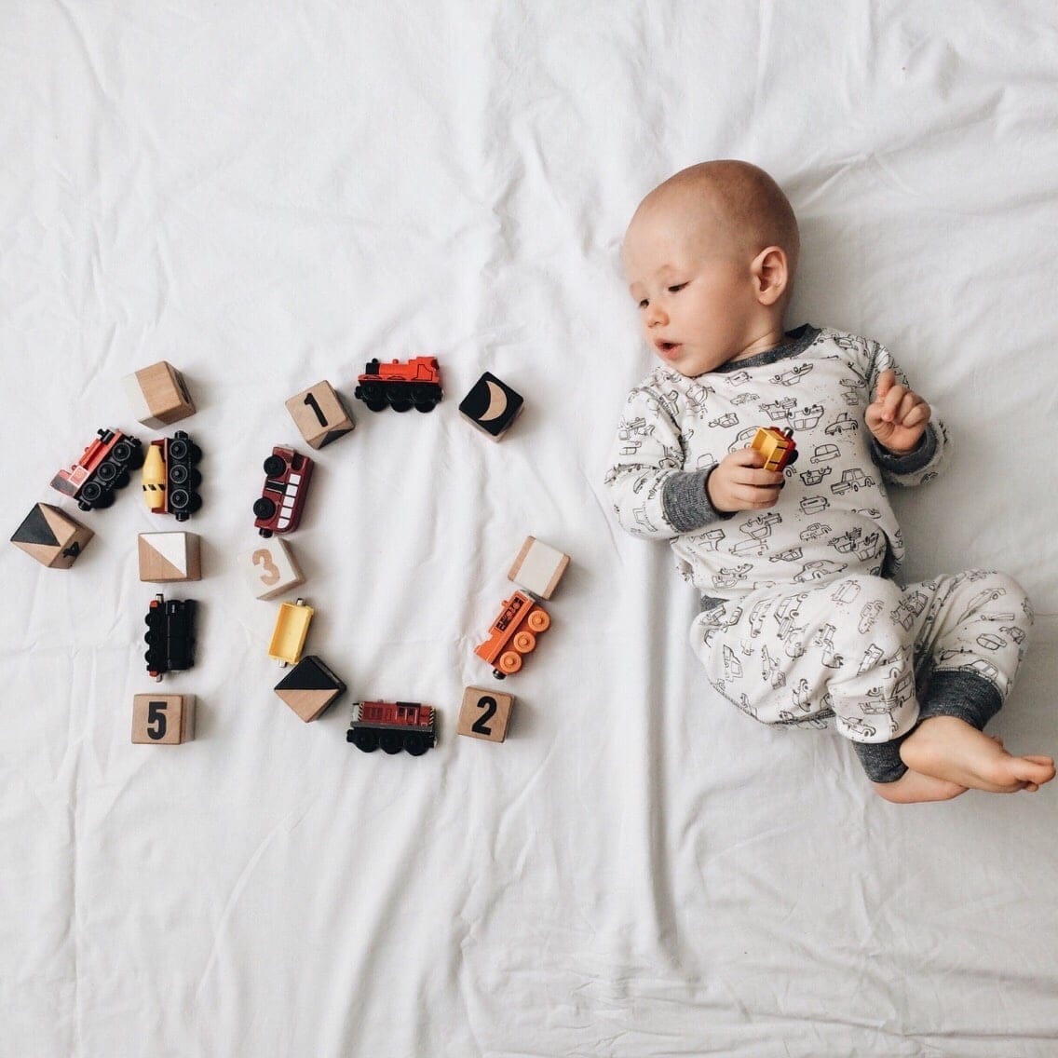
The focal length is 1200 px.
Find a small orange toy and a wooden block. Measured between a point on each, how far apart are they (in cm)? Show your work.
Small orange toy: pixel (513, 634), depth ≈ 96.5 cm
Wooden block: pixel (52, 536), depth ≈ 97.8 cm
Offset across the image ≈ 38.3 cm
Depth offset = 97.8 - 96.5 = 1.3 cm
Straight-line distance = √(offset across the image² + depth offset²) = √(38.3² + 1.3²) = 38.3 cm
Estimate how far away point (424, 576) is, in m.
0.986
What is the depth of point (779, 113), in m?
0.997
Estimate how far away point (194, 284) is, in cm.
101.6
